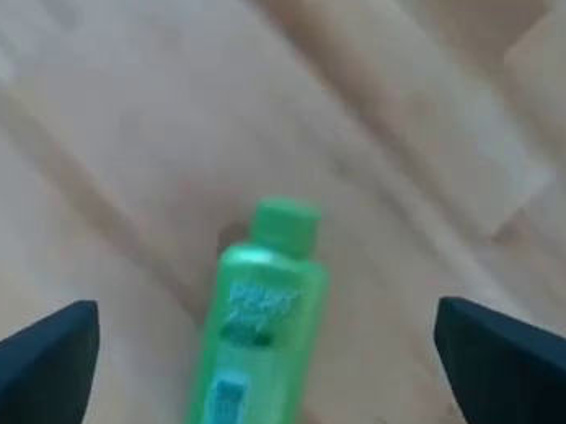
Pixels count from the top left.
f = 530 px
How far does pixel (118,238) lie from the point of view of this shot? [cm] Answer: about 18.8 cm
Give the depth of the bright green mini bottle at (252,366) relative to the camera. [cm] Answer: about 16.8 cm
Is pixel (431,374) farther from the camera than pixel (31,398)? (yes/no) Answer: yes
